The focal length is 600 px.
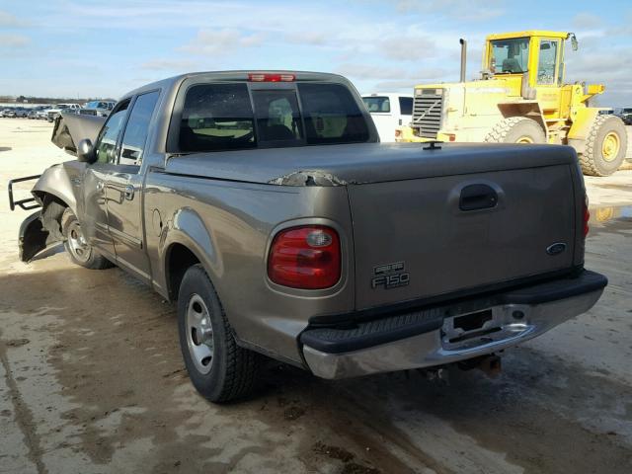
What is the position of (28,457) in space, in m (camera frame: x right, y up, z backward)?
(-1.48, -1.13, -3.06)

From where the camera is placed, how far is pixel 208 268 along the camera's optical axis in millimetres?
3246

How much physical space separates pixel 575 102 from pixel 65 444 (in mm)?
14726

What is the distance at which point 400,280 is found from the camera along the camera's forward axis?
2773 millimetres

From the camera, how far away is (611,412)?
3395 mm

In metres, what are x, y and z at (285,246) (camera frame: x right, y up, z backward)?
(-0.14, -0.04, -2.68)

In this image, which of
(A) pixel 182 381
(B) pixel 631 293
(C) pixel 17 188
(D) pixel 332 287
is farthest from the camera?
(C) pixel 17 188

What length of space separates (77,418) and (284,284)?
167 centimetres

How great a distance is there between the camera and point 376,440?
313 centimetres

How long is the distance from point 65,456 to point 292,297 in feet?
4.93

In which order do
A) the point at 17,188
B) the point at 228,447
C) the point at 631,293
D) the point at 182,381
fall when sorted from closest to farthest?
1. the point at 228,447
2. the point at 182,381
3. the point at 631,293
4. the point at 17,188

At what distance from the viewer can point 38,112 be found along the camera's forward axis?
71.9 metres

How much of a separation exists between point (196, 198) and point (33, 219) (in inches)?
185

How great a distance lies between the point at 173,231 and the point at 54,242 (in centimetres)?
419

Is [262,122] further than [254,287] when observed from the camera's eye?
Yes

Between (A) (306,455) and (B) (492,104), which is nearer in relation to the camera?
(A) (306,455)

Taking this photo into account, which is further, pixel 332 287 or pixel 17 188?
pixel 17 188

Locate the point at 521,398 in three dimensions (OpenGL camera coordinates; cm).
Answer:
(124, -97, -359)

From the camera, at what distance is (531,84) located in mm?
14211

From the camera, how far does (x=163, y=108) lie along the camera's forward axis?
13.8 feet

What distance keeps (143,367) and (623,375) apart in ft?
10.5

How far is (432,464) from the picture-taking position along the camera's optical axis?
9.53 ft

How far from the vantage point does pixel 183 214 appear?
351cm
